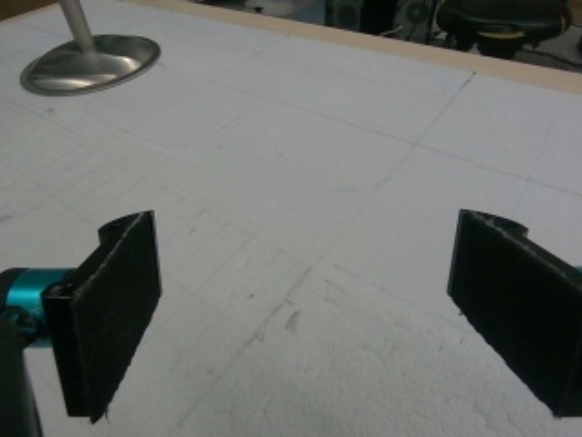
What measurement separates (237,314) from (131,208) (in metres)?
0.107

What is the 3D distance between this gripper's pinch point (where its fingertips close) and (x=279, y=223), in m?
0.117

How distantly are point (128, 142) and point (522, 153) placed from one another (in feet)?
0.913

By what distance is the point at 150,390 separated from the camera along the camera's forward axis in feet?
0.528

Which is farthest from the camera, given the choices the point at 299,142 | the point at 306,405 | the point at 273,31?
the point at 273,31

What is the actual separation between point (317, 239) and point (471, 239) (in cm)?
12.7

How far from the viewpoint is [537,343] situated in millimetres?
77

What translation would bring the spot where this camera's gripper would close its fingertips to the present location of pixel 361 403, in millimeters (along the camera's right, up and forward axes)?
(26, -64, 43)

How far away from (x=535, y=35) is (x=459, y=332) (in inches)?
40.85

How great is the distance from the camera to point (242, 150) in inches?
11.16

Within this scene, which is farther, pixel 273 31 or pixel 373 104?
pixel 273 31

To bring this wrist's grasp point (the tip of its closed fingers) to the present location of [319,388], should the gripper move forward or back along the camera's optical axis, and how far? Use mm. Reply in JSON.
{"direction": "forward", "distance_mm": 47}

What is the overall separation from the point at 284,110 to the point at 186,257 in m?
0.163

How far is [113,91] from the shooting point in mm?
362

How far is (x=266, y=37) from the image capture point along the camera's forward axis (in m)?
0.437

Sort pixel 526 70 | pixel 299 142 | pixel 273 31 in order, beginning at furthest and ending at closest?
pixel 273 31 → pixel 526 70 → pixel 299 142

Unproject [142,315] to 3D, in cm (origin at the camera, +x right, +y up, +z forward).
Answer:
(-3.5, -2.3, 9.0)

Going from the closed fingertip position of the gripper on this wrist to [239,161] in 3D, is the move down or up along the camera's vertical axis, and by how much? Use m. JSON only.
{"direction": "up", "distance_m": 0.048}

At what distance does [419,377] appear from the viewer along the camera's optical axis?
0.532ft

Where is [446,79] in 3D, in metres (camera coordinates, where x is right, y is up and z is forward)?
(0.131, 0.118, 0.345)

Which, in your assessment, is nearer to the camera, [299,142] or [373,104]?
[299,142]

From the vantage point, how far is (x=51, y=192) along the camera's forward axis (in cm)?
25.7

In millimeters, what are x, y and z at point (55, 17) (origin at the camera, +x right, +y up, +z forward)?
(-341, 291, 544)

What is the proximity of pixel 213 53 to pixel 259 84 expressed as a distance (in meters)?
0.093

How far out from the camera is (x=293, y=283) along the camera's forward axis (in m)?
0.198

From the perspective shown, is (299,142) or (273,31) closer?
(299,142)

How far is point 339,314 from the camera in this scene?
0.605 feet
